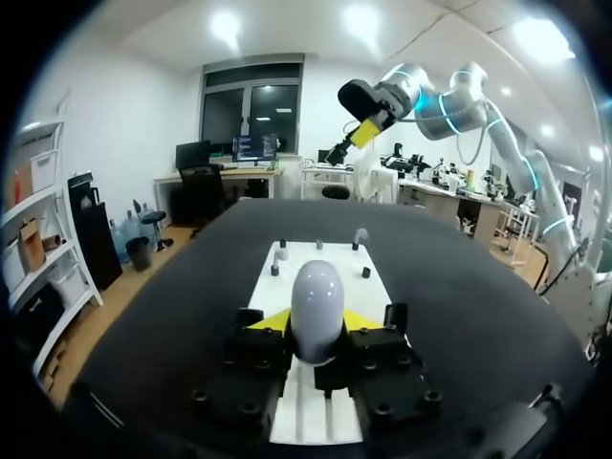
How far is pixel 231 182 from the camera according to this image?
2.37 m

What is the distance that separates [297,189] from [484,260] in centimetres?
260.2

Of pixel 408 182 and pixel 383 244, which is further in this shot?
pixel 408 182

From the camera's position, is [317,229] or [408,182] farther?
[408,182]

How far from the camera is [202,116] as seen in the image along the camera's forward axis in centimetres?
242.7

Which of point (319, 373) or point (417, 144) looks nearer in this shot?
point (319, 373)

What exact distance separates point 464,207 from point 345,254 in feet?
6.42

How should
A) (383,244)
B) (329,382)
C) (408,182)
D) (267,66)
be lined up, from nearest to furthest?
(329,382)
(383,244)
(408,182)
(267,66)

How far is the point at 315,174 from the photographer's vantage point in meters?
2.46

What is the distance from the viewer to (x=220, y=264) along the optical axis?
28.4 centimetres

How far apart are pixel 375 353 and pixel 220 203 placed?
190.1 cm

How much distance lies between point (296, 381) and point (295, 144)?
9.630 feet

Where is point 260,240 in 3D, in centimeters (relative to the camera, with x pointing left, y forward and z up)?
(10.3, 37.1, -1.2)

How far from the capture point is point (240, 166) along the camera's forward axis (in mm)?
2308

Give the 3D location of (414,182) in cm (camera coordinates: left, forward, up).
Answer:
(-90.0, 162.6, 46.9)

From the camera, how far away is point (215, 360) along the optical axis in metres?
0.14

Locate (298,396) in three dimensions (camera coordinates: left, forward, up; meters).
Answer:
(0.012, 0.108, -0.116)

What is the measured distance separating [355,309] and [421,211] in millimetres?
570

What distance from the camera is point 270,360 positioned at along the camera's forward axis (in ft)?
0.22

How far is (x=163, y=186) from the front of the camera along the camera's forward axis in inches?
84.99

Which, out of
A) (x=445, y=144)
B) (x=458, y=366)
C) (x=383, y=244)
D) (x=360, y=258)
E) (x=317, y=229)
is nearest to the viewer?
(x=458, y=366)

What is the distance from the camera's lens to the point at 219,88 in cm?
227.6

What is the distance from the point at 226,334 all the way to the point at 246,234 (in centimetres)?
25.0
